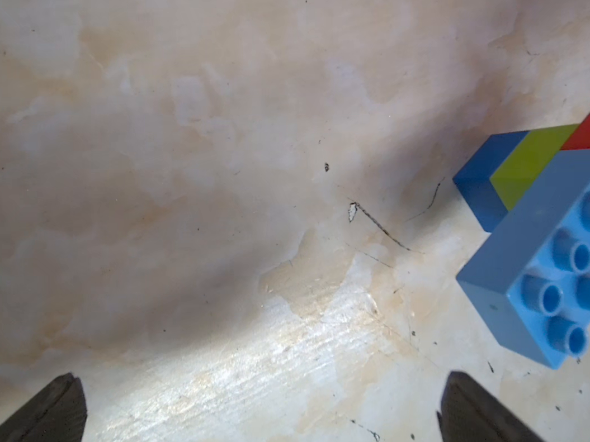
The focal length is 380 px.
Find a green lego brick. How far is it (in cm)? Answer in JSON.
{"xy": [518, 170], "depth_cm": 15.1}
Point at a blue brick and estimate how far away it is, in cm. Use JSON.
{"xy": [560, 250], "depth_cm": 11.3}
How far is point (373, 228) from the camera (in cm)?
16.1
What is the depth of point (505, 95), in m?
0.183
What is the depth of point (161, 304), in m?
0.135
